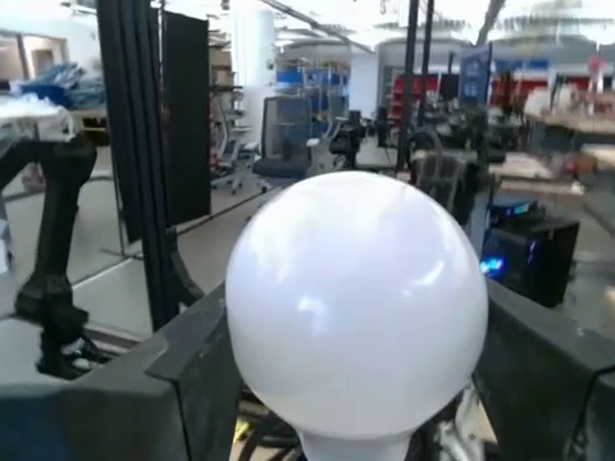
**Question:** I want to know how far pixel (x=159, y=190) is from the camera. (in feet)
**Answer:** 1.8 ft

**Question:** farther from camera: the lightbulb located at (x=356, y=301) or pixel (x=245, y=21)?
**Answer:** pixel (x=245, y=21)

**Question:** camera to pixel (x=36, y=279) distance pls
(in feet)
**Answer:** 2.3 ft

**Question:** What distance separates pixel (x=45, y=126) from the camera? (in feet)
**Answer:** 10.0 ft

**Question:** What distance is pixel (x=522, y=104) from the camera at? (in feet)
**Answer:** 12.9 ft

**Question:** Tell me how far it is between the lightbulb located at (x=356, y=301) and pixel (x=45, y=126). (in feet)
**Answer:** 11.9 ft

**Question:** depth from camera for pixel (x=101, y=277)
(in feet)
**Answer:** 9.0 ft

